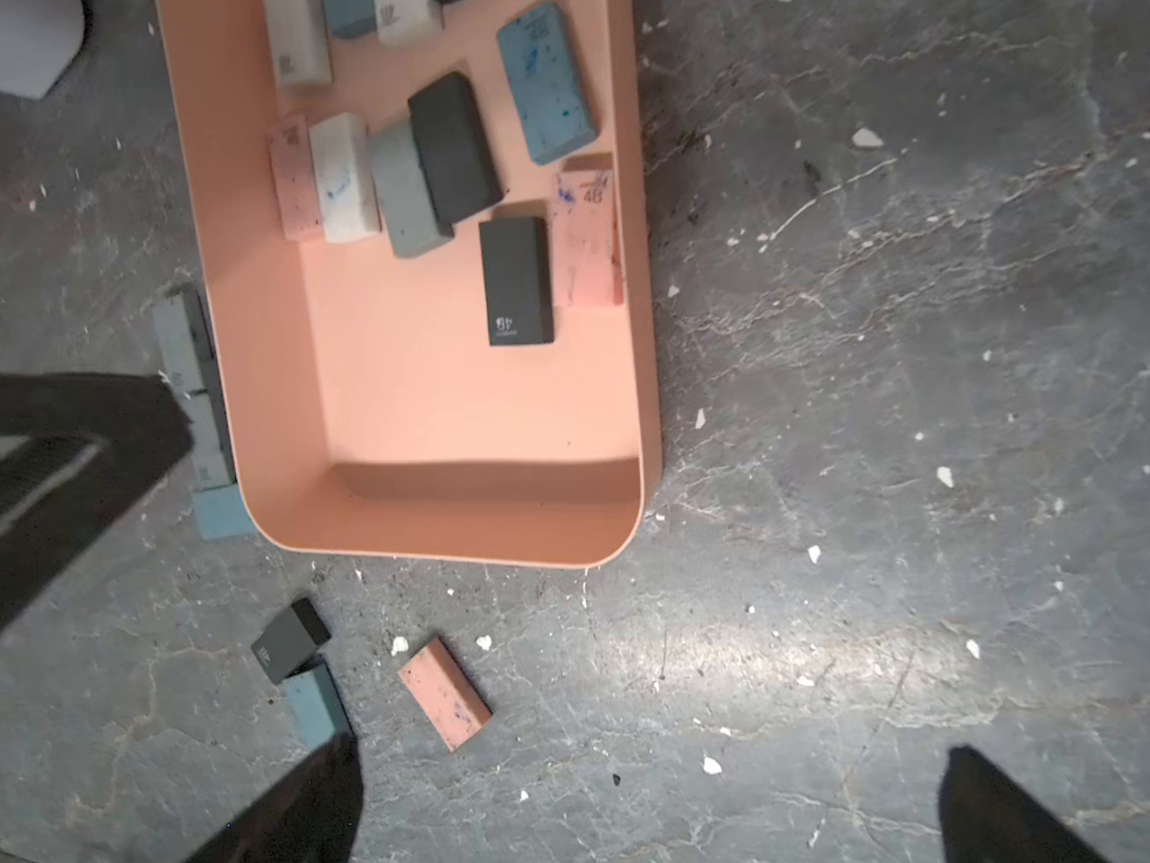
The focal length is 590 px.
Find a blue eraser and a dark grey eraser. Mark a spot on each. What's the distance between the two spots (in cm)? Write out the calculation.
Blue eraser: at (539, 58), depth ~ 21.1 cm
Dark grey eraser: at (515, 236), depth ~ 22.4 cm
Difference across the image ~ 5.7 cm
Depth difference = 22.4 - 21.1 = 1.3 cm
Distance = sqrt(difference across the image**2 + depth difference**2) = sqrt(5.7**2 + 1.3**2) = 5.8 cm
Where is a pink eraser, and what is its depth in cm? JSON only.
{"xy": [288, 142], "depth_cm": 25.6}
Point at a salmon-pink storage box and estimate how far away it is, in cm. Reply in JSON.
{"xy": [416, 441], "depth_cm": 27.0}
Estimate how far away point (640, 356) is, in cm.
19.5
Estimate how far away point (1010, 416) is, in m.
0.190
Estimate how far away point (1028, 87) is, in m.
0.175
